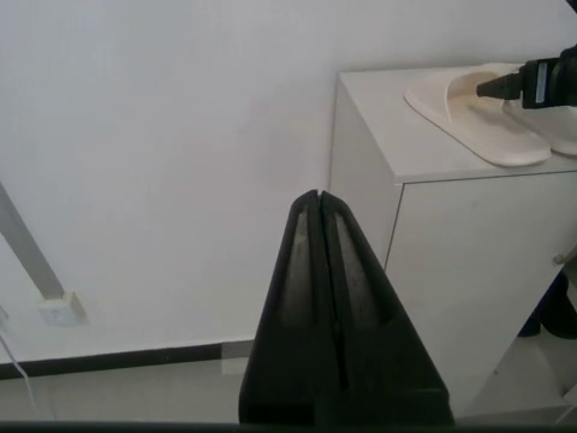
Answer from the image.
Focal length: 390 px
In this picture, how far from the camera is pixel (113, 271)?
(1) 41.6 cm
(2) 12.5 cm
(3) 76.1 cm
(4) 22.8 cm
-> 3
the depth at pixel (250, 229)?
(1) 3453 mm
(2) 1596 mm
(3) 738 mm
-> 3
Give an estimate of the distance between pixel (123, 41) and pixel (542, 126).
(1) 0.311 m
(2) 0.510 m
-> 2
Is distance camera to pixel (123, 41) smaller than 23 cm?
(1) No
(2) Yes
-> 1
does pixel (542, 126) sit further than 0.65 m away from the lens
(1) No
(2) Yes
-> 1
